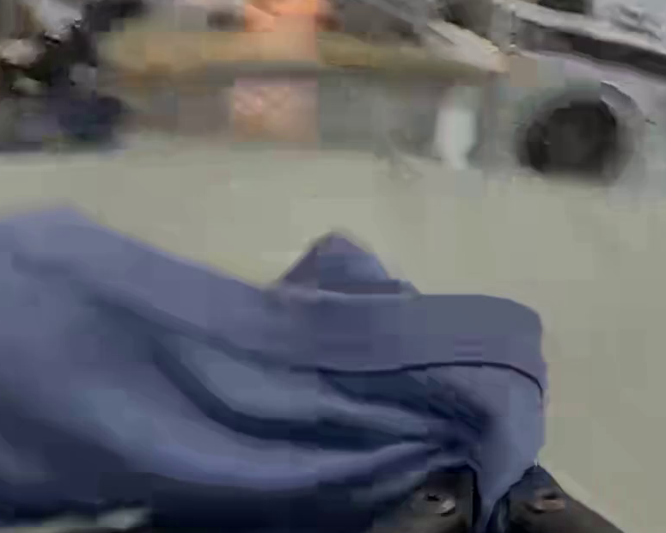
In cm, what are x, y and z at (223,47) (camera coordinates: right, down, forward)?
(-23.6, -42.1, 91.1)

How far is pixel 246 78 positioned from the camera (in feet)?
2.96

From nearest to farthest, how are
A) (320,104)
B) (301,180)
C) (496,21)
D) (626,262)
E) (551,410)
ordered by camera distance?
(551,410), (626,262), (301,180), (320,104), (496,21)

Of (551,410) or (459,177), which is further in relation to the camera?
(459,177)

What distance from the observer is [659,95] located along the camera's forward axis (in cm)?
118.8

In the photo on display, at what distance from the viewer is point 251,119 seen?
958 mm

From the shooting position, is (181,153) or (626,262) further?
(181,153)

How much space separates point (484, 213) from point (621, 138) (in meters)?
0.93

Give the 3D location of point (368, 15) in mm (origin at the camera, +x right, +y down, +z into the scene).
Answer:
(56, -604, 1090)

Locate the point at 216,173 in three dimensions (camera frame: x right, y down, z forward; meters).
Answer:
(-0.191, -0.144, 0.773)

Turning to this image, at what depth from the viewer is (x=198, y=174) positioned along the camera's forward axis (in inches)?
30.14

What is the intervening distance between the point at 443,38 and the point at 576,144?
1.827ft

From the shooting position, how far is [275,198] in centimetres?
72.1

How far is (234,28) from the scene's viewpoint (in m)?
1.09

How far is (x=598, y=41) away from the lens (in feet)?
3.77

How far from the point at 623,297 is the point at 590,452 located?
0.907ft

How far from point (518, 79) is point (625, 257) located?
81.8 centimetres

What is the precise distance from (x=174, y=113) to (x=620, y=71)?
1194 millimetres

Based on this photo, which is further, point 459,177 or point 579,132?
point 579,132

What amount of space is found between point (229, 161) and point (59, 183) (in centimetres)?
28.5

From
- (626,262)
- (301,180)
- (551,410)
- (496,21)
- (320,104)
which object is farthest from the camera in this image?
(496,21)

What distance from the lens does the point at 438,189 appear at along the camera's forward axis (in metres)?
0.79

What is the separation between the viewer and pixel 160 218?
64.7 cm
